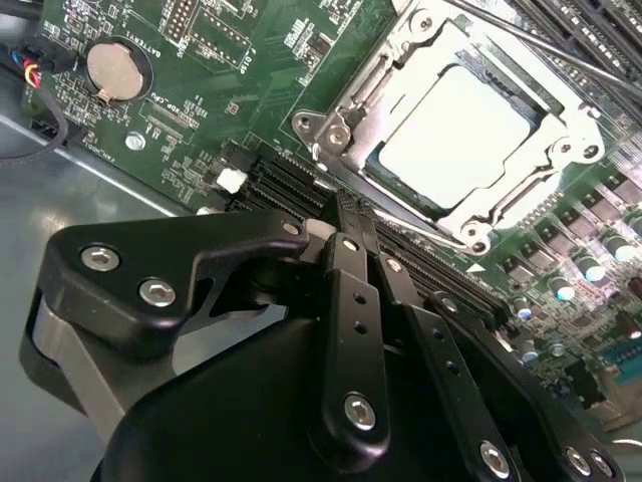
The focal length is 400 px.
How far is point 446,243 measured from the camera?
0.175 m

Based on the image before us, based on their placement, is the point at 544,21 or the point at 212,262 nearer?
the point at 212,262

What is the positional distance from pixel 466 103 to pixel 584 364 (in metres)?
0.162

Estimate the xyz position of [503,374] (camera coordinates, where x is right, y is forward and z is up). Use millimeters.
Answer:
(45, 97, -33)

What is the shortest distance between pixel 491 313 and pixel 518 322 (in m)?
0.012

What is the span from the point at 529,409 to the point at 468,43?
110 millimetres

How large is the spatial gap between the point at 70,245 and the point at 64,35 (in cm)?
11.2

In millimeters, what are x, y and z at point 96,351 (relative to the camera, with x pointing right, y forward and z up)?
(-37, 66, -19)

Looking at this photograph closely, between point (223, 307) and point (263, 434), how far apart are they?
0.156 feet

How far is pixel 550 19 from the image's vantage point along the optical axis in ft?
0.412

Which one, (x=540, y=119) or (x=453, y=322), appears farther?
(x=540, y=119)

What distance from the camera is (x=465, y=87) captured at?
13.3 centimetres

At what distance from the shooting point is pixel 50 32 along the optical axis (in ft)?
0.460

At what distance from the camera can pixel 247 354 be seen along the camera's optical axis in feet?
0.237

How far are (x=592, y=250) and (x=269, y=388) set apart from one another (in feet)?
0.551

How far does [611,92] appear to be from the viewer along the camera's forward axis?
137 mm

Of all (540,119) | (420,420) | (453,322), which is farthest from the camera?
(540,119)

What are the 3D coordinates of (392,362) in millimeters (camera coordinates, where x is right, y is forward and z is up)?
(16, 88, -27)

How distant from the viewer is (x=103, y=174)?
6.44 inches

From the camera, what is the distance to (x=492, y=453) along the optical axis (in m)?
0.065

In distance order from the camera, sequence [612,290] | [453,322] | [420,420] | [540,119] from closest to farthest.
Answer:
1. [420,420]
2. [453,322]
3. [540,119]
4. [612,290]

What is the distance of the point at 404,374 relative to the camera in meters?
0.086

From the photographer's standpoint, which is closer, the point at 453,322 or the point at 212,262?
the point at 212,262
